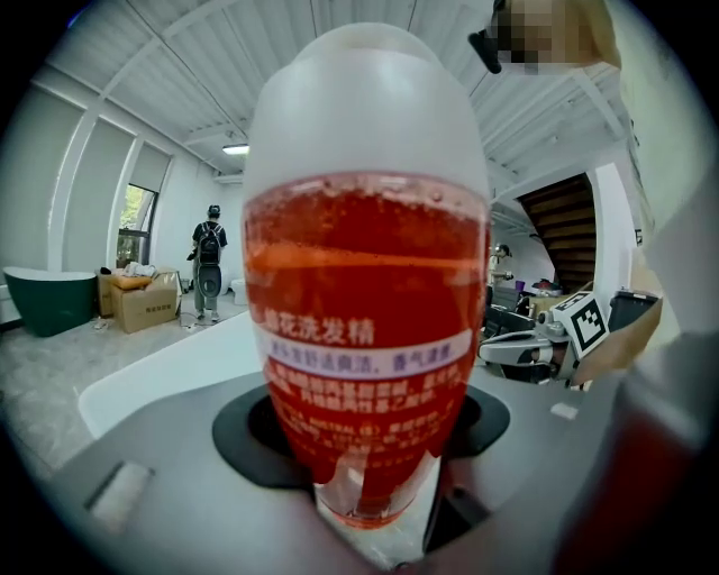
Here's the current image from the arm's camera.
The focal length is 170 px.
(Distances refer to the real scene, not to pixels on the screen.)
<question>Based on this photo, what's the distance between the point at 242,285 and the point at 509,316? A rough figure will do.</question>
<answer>13 feet</answer>
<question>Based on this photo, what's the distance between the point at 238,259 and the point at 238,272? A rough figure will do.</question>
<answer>1 foot</answer>
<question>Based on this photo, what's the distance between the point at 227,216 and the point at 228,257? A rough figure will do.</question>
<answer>3 feet</answer>
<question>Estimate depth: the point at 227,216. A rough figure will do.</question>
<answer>10 feet</answer>
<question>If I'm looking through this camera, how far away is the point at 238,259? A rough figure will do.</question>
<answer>10 feet</answer>
